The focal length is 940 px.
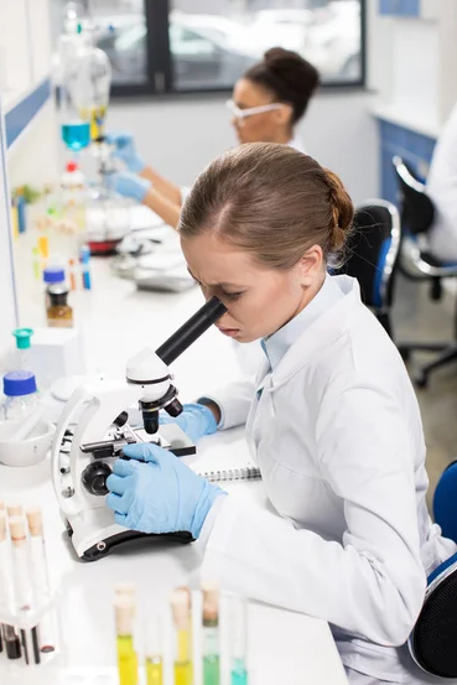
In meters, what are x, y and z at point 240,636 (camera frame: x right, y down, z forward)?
(0.01, 0.29, 0.92)

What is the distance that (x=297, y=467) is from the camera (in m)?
1.27

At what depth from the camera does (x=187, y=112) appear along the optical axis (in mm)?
5378

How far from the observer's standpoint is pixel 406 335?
4.27 meters

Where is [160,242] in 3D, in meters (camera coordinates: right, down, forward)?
(-0.22, -0.32, 2.97)

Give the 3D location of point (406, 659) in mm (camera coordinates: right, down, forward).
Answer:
(235, 417, 1242)

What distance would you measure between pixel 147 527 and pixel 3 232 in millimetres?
892

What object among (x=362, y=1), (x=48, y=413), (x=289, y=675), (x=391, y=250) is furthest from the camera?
(x=362, y=1)

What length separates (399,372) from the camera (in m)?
1.24

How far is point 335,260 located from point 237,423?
0.41 metres

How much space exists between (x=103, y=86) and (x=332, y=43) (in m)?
2.61

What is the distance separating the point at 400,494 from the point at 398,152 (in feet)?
14.2

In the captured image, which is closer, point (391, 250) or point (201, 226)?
point (201, 226)

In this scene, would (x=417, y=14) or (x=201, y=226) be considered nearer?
(x=201, y=226)

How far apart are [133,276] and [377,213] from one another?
719 mm

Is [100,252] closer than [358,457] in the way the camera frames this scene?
No

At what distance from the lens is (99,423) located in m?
1.22

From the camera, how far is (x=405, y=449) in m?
1.14

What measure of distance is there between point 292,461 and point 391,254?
1505mm

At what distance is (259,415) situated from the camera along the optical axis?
1359mm

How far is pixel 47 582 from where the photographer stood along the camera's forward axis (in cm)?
108

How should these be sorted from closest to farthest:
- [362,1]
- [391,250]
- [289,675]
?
[289,675], [391,250], [362,1]

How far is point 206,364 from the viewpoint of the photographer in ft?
6.45
